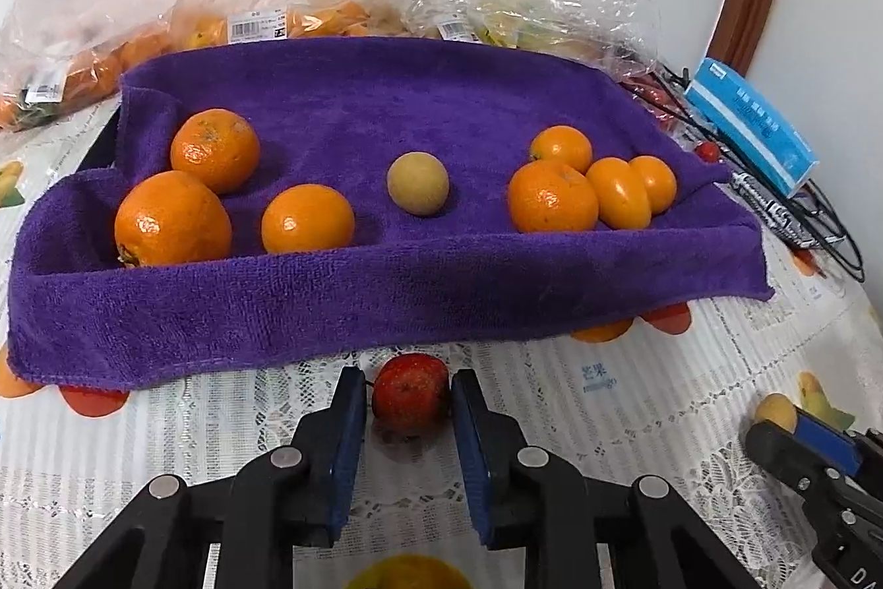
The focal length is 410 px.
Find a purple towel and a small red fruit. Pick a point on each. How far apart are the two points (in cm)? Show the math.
Purple towel: at (349, 295), depth ~ 11.7 cm
Small red fruit: at (411, 392), depth ~ 10.8 cm
Offset across the image ~ 3.2 cm
Depth offset = 11.7 - 10.8 = 0.9 cm
Distance = sqrt(offset across the image**2 + depth offset**2) = sqrt(3.2**2 + 0.9**2) = 3.3 cm
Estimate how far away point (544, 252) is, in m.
0.126
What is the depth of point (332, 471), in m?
0.074
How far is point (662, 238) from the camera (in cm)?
13.9
